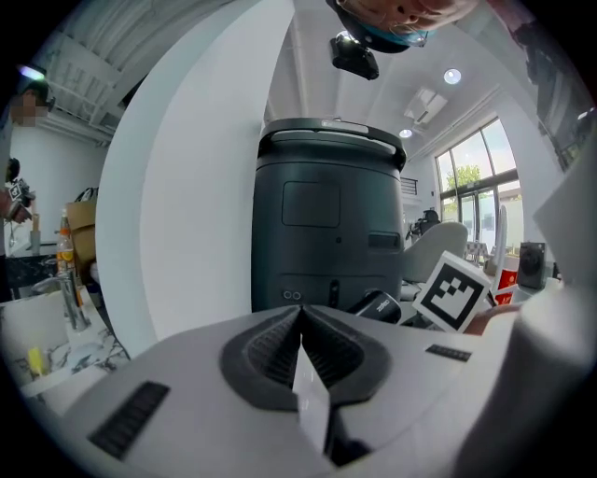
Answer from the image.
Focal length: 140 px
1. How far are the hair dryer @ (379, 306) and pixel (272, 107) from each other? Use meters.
Approx. 6.312 m
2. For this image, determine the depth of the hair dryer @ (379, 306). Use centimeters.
Approx. 18.8 cm
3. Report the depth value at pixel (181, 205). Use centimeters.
Approx. 12.6 cm
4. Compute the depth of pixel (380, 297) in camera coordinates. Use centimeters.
Approx. 19.8 cm
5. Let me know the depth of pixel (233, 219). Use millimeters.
Approx. 241 mm
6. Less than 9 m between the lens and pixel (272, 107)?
Yes
